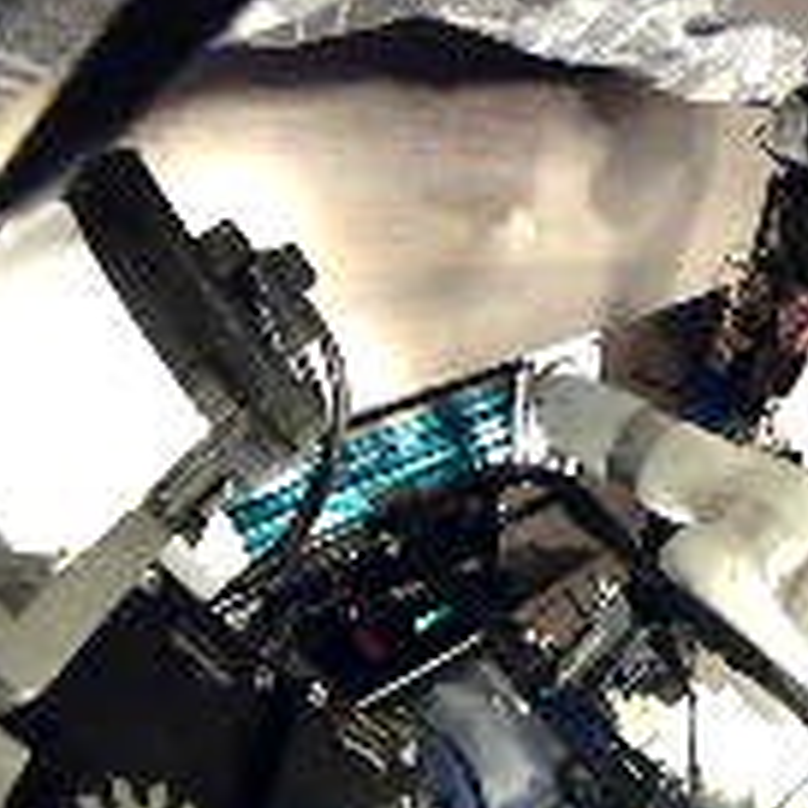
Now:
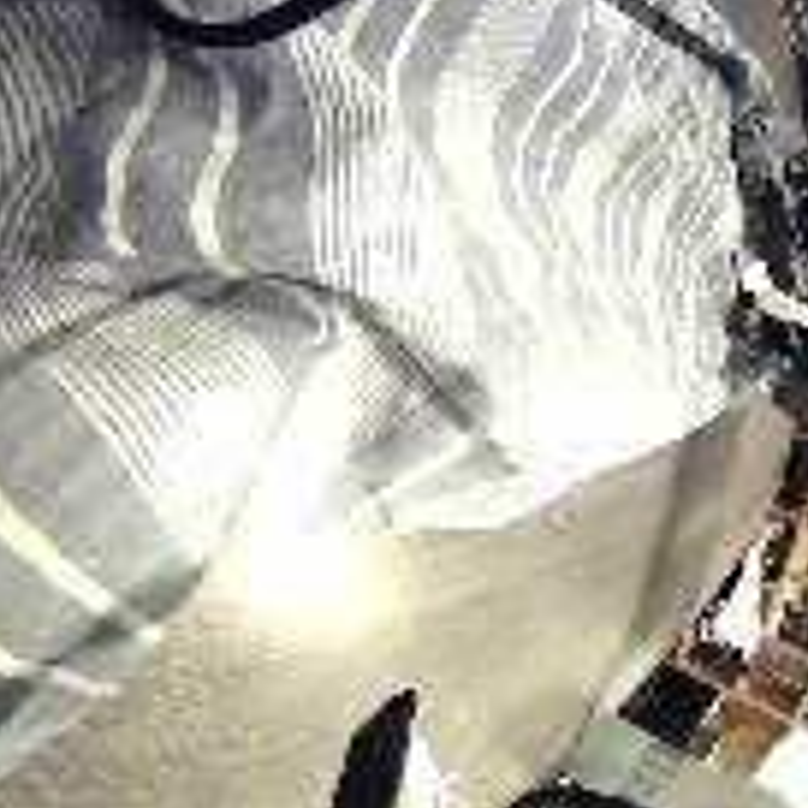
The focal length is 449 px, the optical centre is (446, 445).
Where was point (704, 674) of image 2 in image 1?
hidden
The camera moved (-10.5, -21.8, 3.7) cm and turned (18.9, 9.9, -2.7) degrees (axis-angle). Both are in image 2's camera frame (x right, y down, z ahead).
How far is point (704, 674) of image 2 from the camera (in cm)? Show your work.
In image 1: hidden, so can't triangulate
Depth ≈ 215.1 cm
